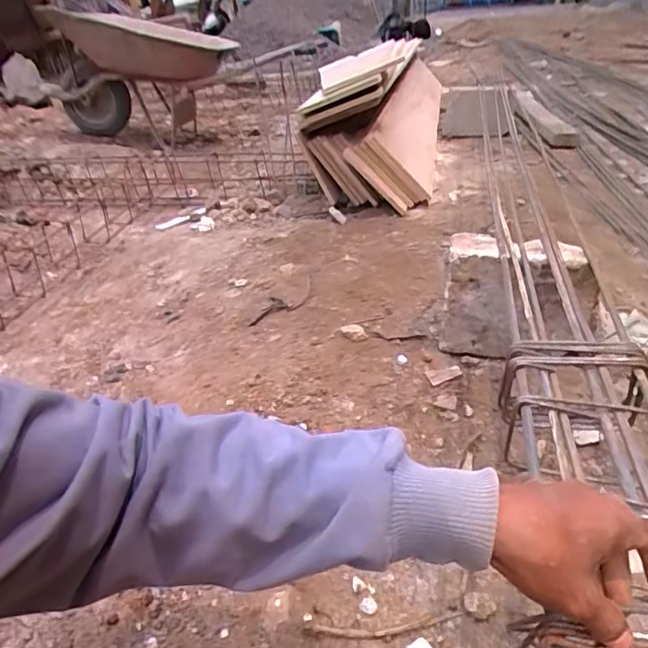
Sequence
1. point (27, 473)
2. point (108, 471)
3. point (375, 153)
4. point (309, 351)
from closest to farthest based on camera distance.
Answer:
point (27, 473) < point (108, 471) < point (309, 351) < point (375, 153)

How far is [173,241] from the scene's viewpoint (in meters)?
1.709

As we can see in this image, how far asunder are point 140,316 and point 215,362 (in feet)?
0.944

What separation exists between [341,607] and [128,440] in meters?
0.371

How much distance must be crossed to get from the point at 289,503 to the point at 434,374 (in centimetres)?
64.5

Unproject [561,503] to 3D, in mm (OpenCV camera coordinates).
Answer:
(140, 106, 312)

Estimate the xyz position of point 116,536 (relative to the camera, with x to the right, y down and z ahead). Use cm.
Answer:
(-13.6, 14.0, 34.7)

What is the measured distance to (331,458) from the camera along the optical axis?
0.337 m

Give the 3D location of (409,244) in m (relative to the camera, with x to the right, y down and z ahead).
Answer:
(0.235, -0.216, 1.443)

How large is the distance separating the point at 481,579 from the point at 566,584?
0.338 metres

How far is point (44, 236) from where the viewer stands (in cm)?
192.6

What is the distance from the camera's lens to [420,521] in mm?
308

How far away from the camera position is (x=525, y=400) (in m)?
0.540

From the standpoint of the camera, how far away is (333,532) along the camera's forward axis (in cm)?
31.9

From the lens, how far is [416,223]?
1576 mm

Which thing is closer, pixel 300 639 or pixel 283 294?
pixel 300 639

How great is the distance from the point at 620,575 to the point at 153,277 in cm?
132.8

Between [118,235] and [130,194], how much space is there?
21.62 inches

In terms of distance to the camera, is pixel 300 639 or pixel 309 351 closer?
pixel 300 639

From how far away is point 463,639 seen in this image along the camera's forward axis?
553mm

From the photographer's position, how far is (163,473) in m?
0.337

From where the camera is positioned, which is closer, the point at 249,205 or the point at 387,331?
the point at 387,331

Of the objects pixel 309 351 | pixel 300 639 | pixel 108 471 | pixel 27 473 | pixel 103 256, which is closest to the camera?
pixel 27 473
